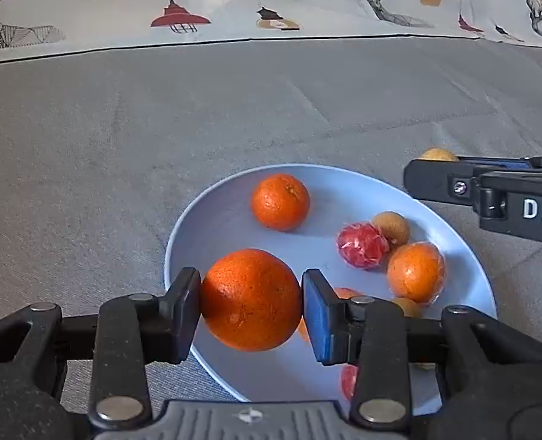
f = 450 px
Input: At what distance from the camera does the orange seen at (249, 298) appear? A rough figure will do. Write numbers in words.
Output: fourteen centimetres
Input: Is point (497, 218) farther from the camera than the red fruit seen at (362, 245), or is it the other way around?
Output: the red fruit seen at (362, 245)
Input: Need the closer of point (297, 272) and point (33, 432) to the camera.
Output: point (33, 432)
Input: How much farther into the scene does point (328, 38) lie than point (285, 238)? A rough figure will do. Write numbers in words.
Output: twenty-nine centimetres
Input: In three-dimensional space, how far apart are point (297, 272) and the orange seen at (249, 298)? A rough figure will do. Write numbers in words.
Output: fourteen centimetres
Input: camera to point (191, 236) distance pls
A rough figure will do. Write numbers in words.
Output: twenty-six centimetres
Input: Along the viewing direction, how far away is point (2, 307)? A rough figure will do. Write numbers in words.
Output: twenty-one centimetres
